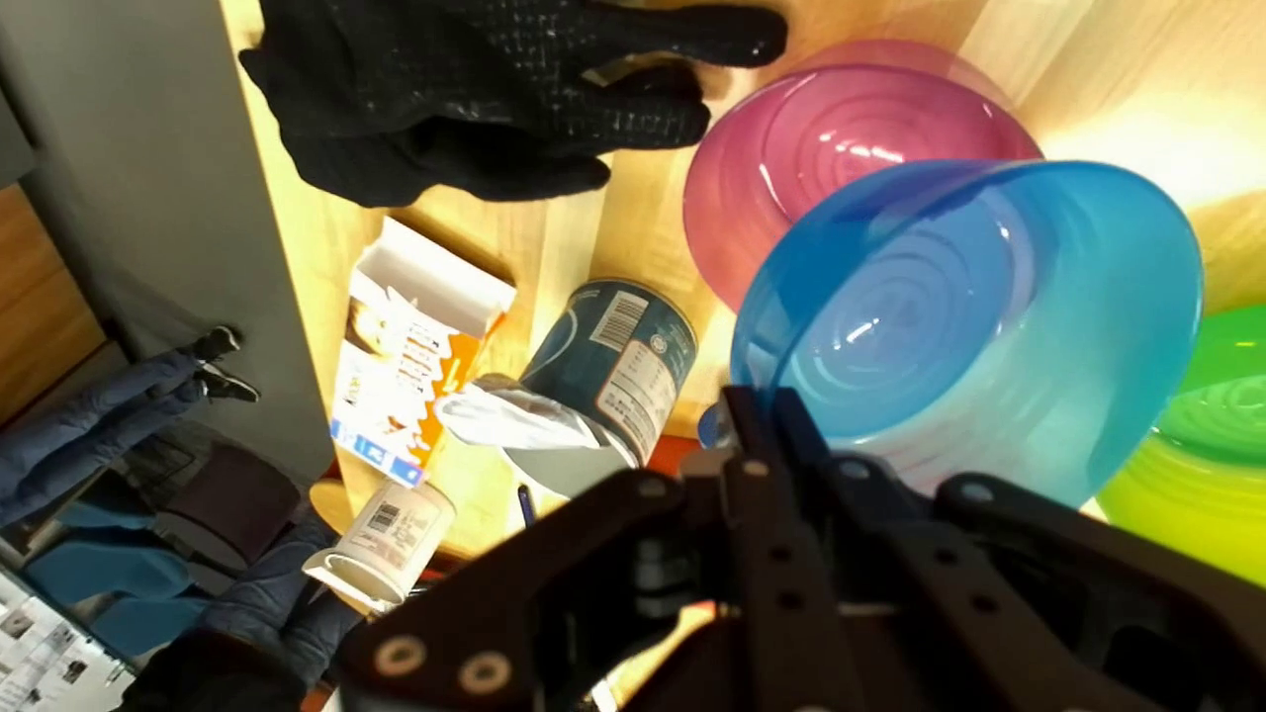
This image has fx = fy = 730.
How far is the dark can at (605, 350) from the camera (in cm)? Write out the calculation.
True size ≈ 6.9 cm
Edges: (557, 320), (676, 396)
Apparent size = √((676 - 557)² + (396 - 320)²) = 141 px
Distance = focal length · true size / apparent size = 730 · 6.9 / 141 = 35.7 cm
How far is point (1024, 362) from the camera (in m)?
0.199
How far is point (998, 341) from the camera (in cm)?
20.0
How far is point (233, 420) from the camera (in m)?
3.613
